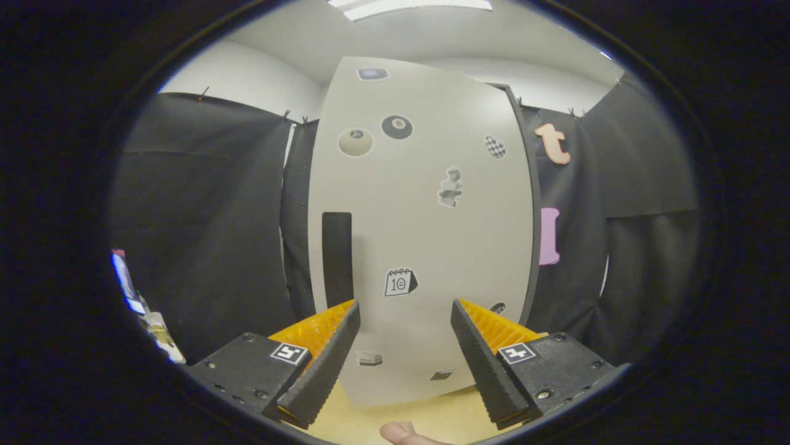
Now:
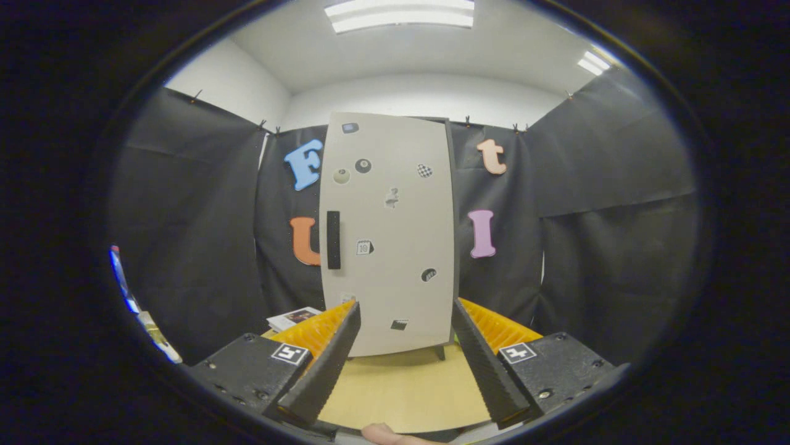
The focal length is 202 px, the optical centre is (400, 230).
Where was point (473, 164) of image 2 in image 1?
[534, 152]
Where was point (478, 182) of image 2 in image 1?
[541, 173]
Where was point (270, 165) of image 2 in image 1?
[297, 158]
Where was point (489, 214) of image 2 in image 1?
[554, 212]
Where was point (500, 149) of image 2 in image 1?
[561, 136]
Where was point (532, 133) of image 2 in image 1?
[592, 118]
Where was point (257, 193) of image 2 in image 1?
[285, 187]
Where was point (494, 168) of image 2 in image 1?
[557, 157]
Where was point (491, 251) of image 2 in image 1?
[555, 257]
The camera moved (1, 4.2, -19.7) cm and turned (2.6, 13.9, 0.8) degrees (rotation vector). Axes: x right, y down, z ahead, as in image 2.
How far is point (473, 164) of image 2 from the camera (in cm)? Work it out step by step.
Same point in image 1: (534, 152)
Lens distortion: too large to triangulate
Depth ≈ 116.7 cm
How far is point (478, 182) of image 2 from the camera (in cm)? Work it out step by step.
Same point in image 1: (541, 173)
Lens distortion: too large to triangulate
Depth ≈ 115.6 cm
